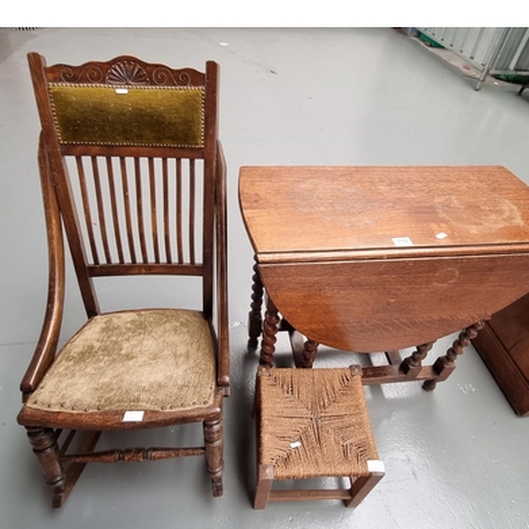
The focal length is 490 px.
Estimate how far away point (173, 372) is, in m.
1.21
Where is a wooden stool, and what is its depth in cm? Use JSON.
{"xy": [314, 433], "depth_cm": 127.0}
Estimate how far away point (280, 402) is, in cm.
132.6
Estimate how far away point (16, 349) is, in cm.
168.8
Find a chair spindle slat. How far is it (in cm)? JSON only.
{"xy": [87, 210], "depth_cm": 127.8}
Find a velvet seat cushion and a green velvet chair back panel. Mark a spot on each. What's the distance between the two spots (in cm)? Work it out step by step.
Velvet seat cushion: pixel (133, 365), depth ≈ 121.8 cm
Green velvet chair back panel: pixel (129, 115), depth ≈ 115.2 cm
Difference in the image plane ≈ 59.6 cm
Depth difference = 121.8 - 115.2 = 6.6 cm
Distance = √(difference in the image plane² + depth difference²) = √(59.6² + 6.6²) = 60.0 cm
